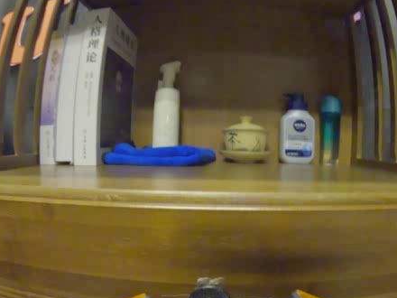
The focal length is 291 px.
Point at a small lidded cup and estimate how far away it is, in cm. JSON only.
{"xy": [246, 136], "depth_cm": 45.4}
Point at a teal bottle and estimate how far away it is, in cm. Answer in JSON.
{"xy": [331, 127], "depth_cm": 51.8}
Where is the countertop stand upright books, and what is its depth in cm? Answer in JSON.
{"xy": [89, 88], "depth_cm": 35.0}
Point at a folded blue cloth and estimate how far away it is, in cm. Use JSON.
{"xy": [160, 155], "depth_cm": 38.5}
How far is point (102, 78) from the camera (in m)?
0.358
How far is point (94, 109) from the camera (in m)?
0.355
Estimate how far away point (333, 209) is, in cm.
17.8
